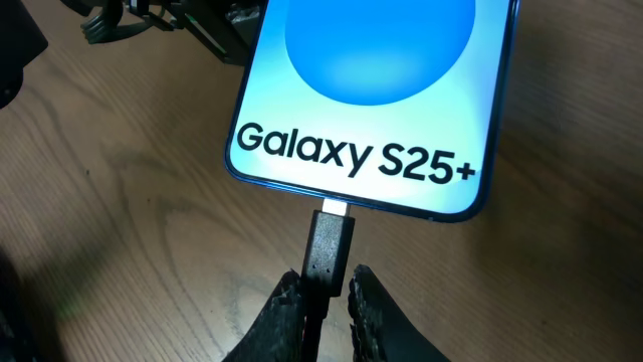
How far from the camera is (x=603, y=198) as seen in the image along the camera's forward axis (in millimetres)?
245

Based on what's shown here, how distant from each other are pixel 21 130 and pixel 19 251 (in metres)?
0.162

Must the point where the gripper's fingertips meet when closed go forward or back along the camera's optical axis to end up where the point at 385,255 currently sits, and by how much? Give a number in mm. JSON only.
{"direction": "forward", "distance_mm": 170}

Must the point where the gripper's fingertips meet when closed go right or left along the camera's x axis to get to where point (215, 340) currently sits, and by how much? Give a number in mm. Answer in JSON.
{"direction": "left", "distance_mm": 86}

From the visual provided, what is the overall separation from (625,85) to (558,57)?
0.181ft

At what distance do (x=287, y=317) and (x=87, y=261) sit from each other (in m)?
0.344

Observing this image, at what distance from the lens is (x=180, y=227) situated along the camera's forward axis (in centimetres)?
31.4

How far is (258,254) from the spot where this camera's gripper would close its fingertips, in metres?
0.202

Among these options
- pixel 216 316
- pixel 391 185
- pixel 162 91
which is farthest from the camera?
pixel 162 91

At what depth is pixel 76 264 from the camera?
32.6cm

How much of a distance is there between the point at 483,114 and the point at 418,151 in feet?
0.055

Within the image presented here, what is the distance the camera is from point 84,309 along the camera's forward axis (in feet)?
1.008

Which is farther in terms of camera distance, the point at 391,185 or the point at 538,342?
the point at 538,342

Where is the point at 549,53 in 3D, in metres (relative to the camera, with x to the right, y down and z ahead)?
(0.211, -0.115, 0.294)

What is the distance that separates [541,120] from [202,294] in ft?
1.080

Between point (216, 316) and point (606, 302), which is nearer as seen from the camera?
point (606, 302)

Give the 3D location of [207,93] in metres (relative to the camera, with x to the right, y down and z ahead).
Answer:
(-0.124, -0.097, 0.364)

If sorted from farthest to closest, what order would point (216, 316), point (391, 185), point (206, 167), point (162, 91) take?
point (162, 91), point (206, 167), point (216, 316), point (391, 185)

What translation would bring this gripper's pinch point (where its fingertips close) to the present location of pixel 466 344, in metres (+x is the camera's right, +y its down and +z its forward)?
(0.106, 0.083, 0.137)

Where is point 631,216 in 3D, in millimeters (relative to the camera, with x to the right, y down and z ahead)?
(230, 27, 237)

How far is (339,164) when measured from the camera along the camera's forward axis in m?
0.080

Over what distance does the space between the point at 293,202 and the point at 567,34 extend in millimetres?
295

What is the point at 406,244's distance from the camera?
264 mm

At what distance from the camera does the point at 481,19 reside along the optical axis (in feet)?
0.251

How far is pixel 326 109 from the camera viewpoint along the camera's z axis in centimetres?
8.2

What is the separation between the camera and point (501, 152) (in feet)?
0.896

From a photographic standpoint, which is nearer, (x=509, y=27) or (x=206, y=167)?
(x=509, y=27)
